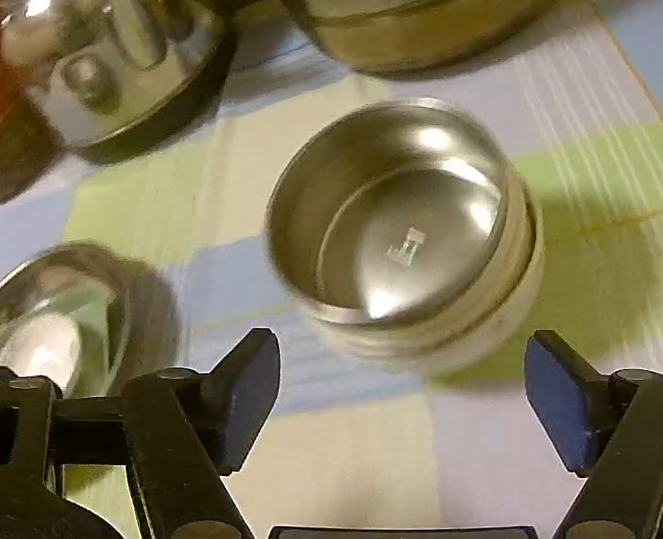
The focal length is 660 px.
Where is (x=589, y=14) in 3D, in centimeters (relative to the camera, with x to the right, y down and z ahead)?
(19.8, -19.3, 46.2)

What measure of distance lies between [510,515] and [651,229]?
17.4 centimetres

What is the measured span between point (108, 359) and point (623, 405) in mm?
438

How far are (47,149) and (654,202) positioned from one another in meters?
0.638

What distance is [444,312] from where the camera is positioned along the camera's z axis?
278 millimetres

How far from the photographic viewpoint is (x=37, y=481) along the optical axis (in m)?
0.069

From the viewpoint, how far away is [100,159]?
0.657 m

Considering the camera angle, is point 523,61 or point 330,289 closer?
point 330,289

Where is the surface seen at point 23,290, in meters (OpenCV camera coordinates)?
(-0.268, 0.025, 0.543)

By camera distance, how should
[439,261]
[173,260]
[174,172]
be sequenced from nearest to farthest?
[439,261], [173,260], [174,172]

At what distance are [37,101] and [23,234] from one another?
139 millimetres

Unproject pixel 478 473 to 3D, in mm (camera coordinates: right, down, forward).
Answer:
(70, 103, 317)

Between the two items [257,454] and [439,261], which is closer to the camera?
[439,261]

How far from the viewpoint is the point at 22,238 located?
25.75 inches

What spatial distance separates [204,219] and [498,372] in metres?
0.284

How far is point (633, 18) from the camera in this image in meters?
0.440

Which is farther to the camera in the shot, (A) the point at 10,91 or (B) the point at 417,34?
(A) the point at 10,91

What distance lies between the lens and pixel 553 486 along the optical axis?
296mm

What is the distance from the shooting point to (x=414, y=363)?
303 millimetres

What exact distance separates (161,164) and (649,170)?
43.0 cm

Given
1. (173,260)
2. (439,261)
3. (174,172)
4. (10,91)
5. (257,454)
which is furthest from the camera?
(10,91)

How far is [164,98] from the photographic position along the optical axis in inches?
23.87

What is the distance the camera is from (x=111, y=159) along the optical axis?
0.650 m
